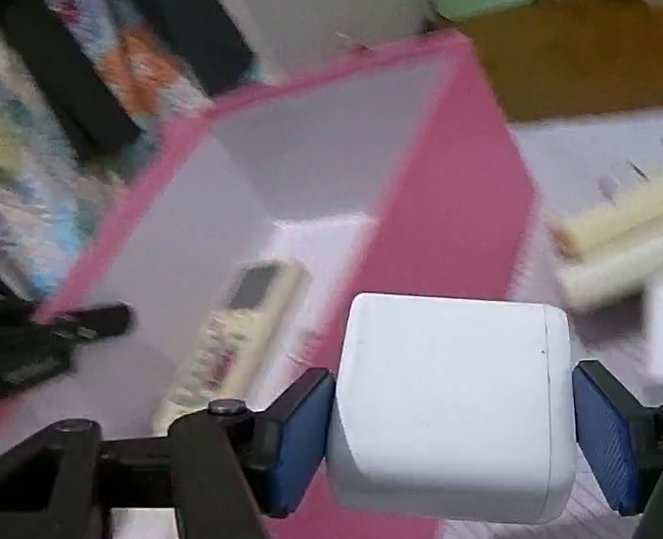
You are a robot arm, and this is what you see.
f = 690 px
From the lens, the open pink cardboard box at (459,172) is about 30.8 cm away.
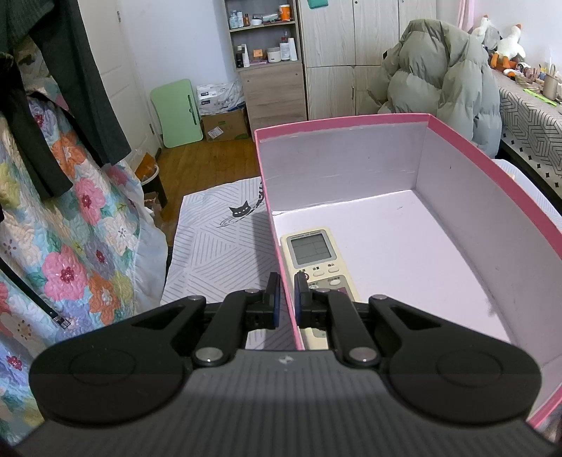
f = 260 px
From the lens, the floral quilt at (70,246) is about 54.6 cm away.
